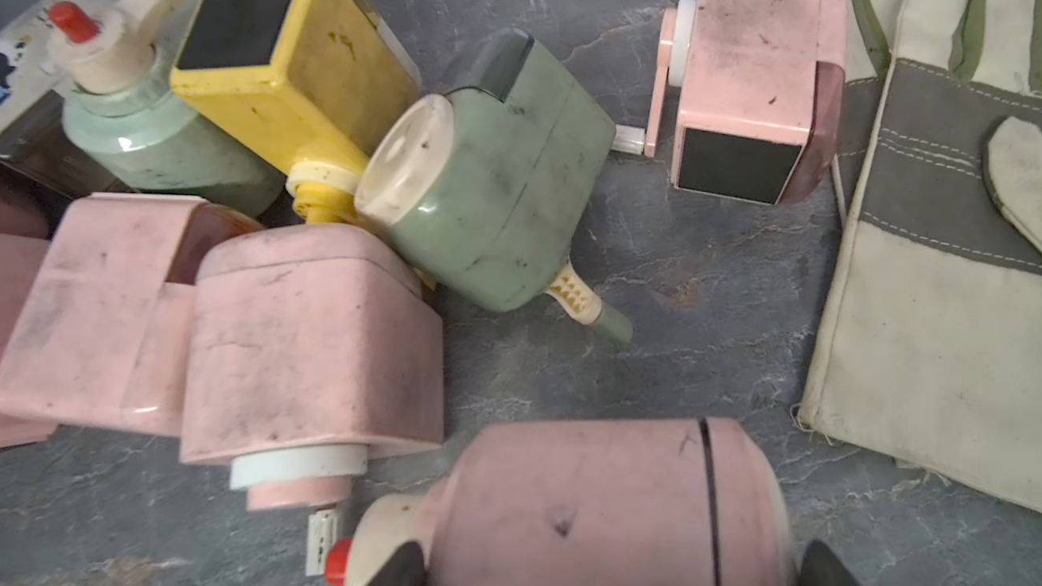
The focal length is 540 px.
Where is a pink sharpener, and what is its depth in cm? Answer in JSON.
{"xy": [752, 43], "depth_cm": 20.7}
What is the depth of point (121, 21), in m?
0.184
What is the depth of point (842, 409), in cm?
20.3
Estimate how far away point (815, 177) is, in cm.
21.8
